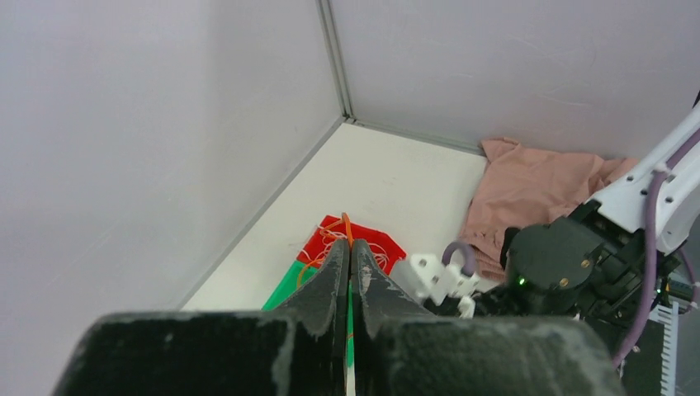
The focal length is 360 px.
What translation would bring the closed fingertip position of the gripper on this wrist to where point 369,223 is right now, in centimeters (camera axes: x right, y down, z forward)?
(3.4, 3.8, 67.1)

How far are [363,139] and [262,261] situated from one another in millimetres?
443

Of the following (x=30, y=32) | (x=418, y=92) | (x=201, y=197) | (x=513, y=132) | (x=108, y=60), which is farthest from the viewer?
(x=418, y=92)

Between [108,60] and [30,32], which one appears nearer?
[30,32]

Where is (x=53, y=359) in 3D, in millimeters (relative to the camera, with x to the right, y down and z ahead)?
(-501, 266, 586)

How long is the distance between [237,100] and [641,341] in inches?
33.95

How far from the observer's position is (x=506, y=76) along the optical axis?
2.626ft

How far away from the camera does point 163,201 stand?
67.9cm

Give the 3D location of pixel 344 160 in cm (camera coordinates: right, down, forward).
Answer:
(-3.0, -10.6, 97.5)

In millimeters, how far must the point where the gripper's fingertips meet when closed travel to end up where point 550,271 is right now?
182

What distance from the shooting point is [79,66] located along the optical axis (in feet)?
1.647

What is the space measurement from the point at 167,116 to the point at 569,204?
2.609 feet

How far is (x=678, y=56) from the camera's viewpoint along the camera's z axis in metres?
0.620

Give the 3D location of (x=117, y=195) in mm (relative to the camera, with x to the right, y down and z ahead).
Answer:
(-404, -7, 600)

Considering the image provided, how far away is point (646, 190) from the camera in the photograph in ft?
1.041

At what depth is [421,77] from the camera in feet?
2.997

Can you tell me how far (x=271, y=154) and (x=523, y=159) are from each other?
0.619 m

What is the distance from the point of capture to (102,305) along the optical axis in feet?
2.075

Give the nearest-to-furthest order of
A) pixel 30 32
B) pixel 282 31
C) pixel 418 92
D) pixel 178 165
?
pixel 30 32 → pixel 178 165 → pixel 282 31 → pixel 418 92

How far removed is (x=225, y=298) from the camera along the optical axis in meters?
0.759

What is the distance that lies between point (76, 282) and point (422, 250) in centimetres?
62.5

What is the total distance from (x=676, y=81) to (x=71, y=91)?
1004 mm

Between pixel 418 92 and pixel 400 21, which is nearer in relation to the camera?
pixel 400 21

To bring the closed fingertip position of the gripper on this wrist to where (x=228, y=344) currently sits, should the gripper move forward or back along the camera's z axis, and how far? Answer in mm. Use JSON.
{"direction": "back", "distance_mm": 118}

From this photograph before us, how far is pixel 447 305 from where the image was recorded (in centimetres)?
25.2

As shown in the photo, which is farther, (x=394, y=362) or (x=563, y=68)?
(x=563, y=68)

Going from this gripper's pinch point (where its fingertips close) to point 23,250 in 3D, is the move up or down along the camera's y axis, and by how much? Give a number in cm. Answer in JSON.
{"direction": "down", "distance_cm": 5.5}
